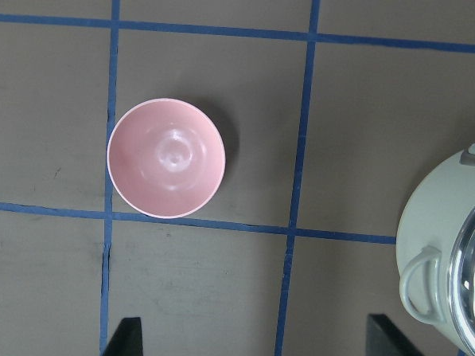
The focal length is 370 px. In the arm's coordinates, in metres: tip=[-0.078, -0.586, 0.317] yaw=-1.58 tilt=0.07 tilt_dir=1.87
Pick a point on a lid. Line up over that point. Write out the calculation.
Lid: pixel (461, 270)
Going straight down, the gripper lands at: (248, 206)
Offset right in the picture ≈ 0.195 m
Offset up in the picture ≈ -0.036 m
Picture right, in the arm's axes = (cos(yaw), sin(yaw)) = (cos(-1.58), sin(-1.58)) = (-0.009, -1.000)
Picture up, in the arm's axes = (-sin(yaw), cos(yaw)) = (1.000, -0.009)
Move = offset right · picture right + offset up · picture up = 0.195 · (-0.009, -1.000) + (-0.036) · (1.000, -0.009) = (-0.038, -0.195) m
Target = tip + move = (-0.078, -0.586) + (-0.038, -0.195) = (-0.116, -0.781) m
Length of the move = √((-0.038)² + (-0.195)²) = 0.199 m
Lined up before the move (within 0.02 m)? 0.199 ≥ 0.02, so no
